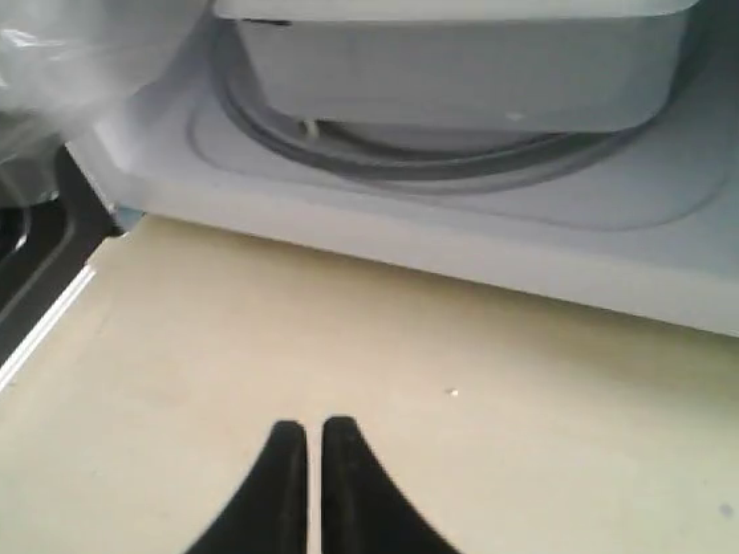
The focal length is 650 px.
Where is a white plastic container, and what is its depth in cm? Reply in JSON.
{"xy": [469, 65], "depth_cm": 25.0}
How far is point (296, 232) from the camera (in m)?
0.314
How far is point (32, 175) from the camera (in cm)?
29.4
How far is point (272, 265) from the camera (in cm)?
33.7
